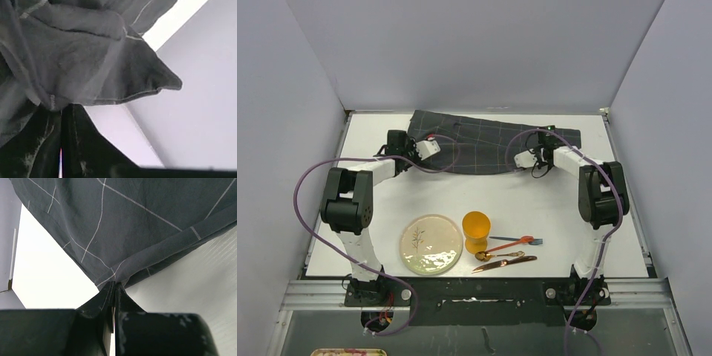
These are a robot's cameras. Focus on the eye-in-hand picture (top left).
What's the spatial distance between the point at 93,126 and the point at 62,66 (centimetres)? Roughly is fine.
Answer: The distance of the point at 93,126 from the point at 62,66 is about 4 cm.
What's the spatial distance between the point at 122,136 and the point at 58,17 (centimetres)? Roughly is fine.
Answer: The distance of the point at 122,136 from the point at 58,17 is about 42 cm.
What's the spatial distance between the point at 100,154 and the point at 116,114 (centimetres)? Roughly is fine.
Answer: The distance of the point at 100,154 from the point at 116,114 is about 46 cm.
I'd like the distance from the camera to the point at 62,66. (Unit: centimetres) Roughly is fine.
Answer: Along the camera's viewing axis, the point at 62,66 is 14 cm out.
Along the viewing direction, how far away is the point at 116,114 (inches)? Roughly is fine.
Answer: The camera is separated from the point at 116,114 by 22 in.
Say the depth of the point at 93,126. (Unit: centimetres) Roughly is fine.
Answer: The range from the camera to the point at 93,126 is 11 cm.
